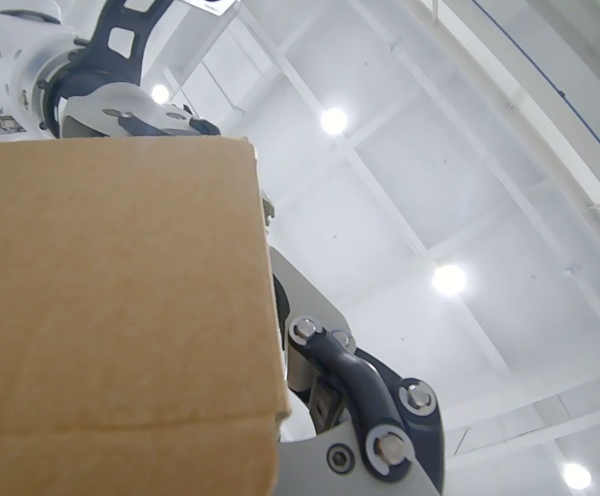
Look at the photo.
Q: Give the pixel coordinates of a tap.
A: I don't see any tap in this image.
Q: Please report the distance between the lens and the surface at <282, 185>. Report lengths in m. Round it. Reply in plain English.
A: Along the camera's viewing axis, the surface at <282, 185> is 6.1 m out.
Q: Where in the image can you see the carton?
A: <74, 317>
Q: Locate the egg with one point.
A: The camera can't see the egg from here.
